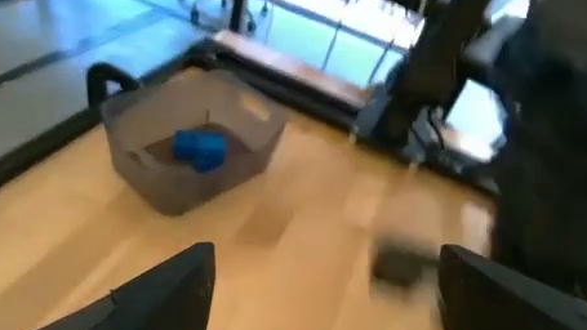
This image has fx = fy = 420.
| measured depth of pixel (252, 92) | 24 in. |
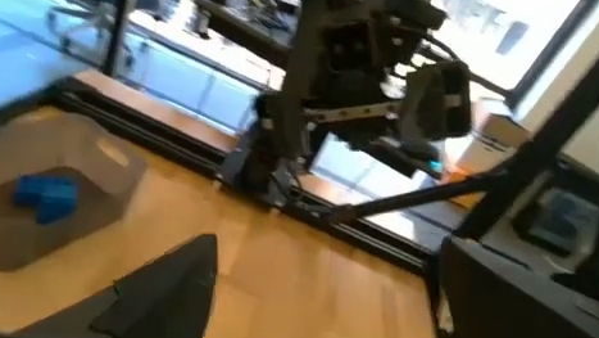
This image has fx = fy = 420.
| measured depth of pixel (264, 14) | 49 in. |
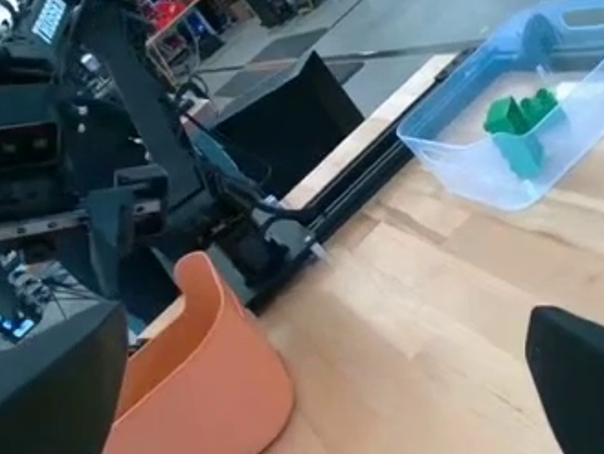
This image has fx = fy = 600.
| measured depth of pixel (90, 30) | 24 in. |
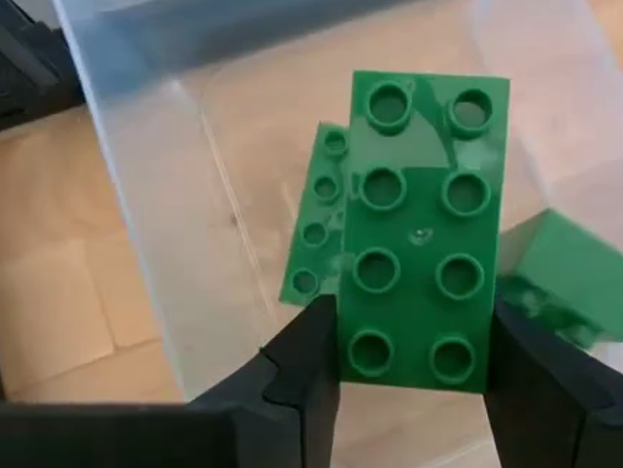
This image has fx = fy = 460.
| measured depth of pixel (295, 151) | 8 in. |
